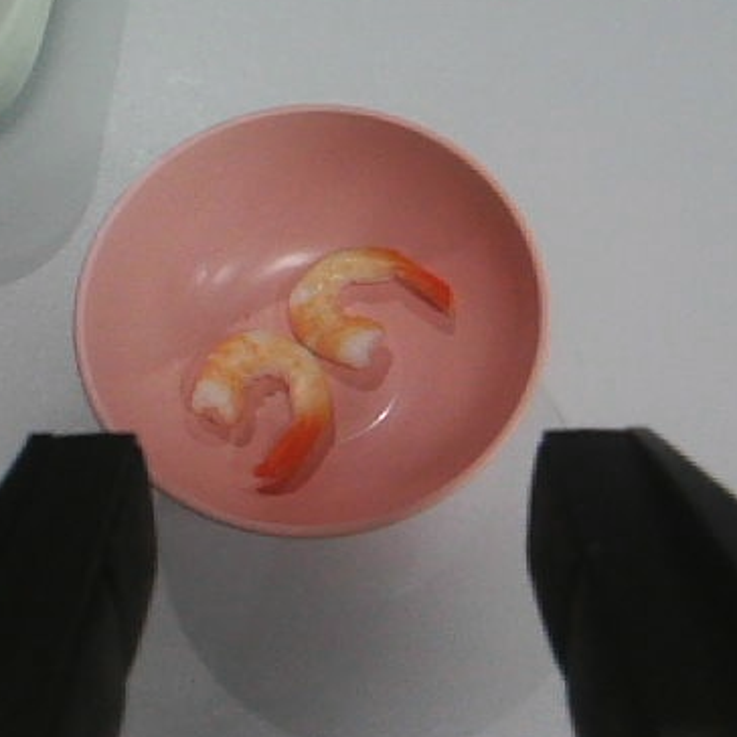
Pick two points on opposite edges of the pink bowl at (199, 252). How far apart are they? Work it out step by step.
Physical span ≈ 13.5 cm
Opposite edges: (157, 165), (469, 477)
Span in the image = √((469 − 157)² + (477 − 165)²) = 441 px
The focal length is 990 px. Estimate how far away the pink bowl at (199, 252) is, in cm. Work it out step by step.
Depth = focal length × physical span / span in the image = 990 × 13.5 / 441 = 30.3 cm
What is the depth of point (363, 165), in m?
0.335
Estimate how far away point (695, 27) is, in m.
0.410
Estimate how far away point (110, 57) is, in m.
0.412
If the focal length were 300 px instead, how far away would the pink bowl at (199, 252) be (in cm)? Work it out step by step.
Depth = focal length × physical span / span in the image = 300 × 13.5 / 441 = 9.2 cm
